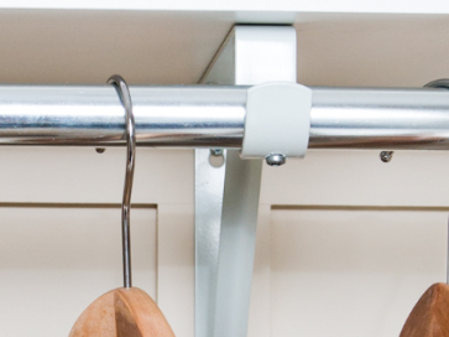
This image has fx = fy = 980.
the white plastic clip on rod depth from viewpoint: 37 cm
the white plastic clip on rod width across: 3 cm
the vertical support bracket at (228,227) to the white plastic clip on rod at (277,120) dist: 11 cm
